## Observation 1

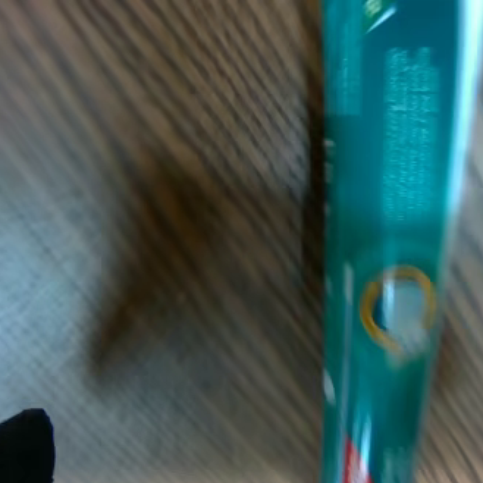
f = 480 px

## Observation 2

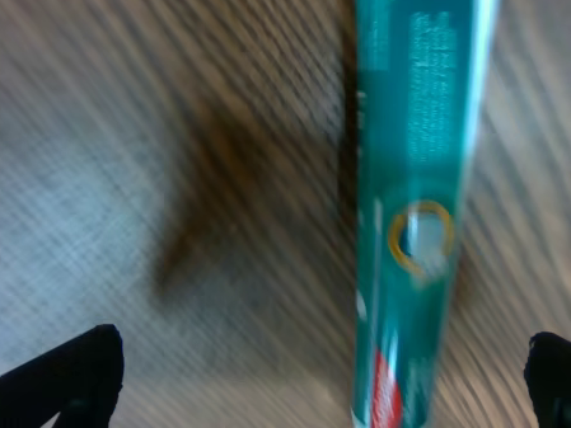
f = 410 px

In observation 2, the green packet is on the right.
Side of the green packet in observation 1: right.
